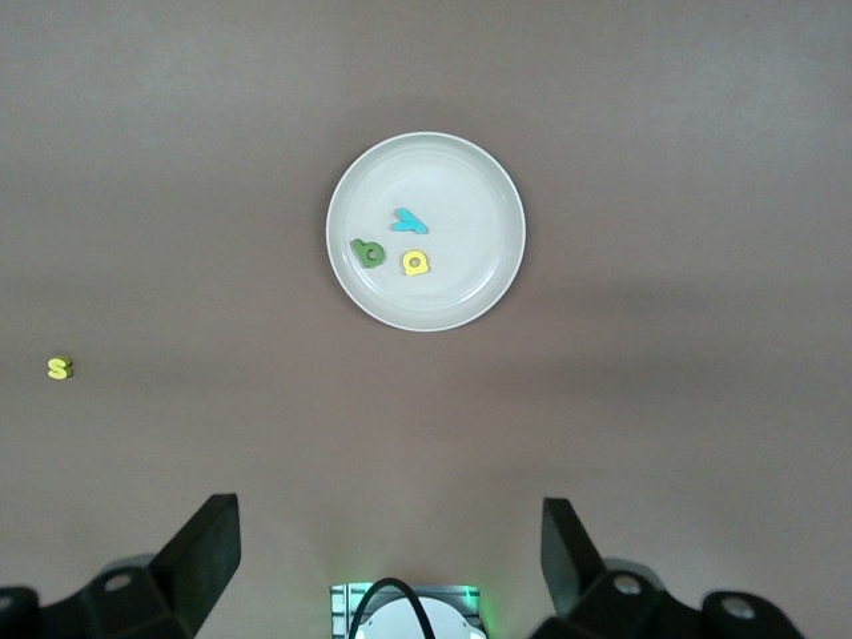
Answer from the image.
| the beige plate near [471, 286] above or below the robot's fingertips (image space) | above |
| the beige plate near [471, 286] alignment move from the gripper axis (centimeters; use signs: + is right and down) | +5.9, -5.2 |
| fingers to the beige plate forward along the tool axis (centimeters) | 38.8 |
